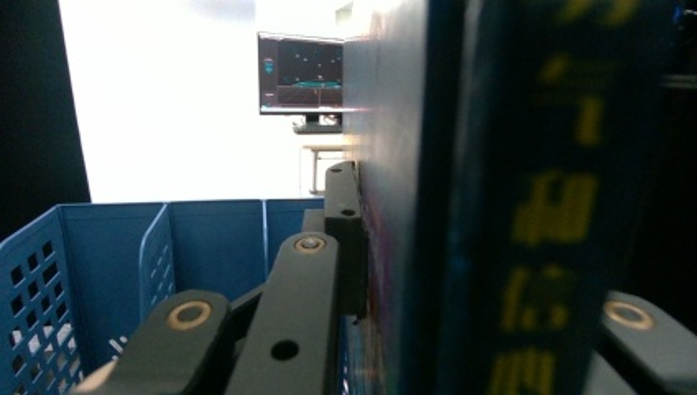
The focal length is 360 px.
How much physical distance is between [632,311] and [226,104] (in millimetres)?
1803

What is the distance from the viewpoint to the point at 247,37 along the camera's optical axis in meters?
1.665

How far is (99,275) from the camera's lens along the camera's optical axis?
0.314 metres

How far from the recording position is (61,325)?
0.288 m

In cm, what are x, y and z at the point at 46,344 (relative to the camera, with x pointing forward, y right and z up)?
(27.0, -23.0, -11.2)

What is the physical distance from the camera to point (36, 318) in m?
0.260

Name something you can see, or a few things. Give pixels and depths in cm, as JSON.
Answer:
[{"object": "wall", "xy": [155, 254], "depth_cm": 26.7}]

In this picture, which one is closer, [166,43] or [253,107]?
[166,43]

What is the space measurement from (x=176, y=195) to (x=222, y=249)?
1.549 m

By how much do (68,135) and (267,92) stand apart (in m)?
0.816

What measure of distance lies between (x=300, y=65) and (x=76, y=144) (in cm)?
96.9

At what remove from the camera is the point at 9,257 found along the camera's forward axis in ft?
0.761

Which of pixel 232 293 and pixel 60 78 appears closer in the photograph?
pixel 232 293

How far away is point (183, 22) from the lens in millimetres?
1527

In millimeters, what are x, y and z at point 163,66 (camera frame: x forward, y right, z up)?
(1532, -798, 565)

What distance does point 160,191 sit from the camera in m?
1.665

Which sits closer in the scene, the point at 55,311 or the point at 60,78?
the point at 55,311

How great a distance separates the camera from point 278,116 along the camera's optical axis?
5.694 ft
